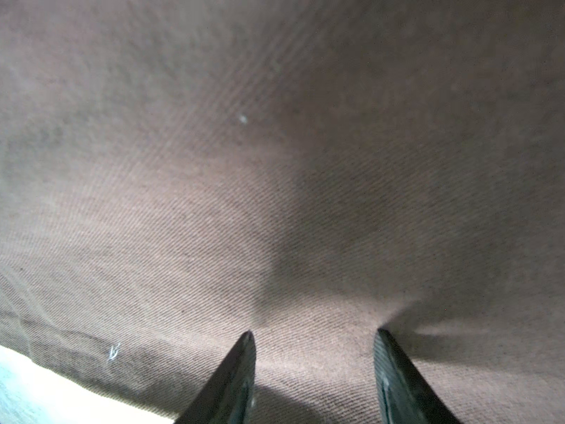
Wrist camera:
> Please identify which of the point at 357,19 and the point at 43,175 is nearest the camera.
point at 357,19
> Please identify which of the point at 55,299 and the point at 430,390 is nearest the camera.
point at 430,390
> Please identify which of the point at 286,249 and the point at 274,70 is nearest the camera.
point at 274,70
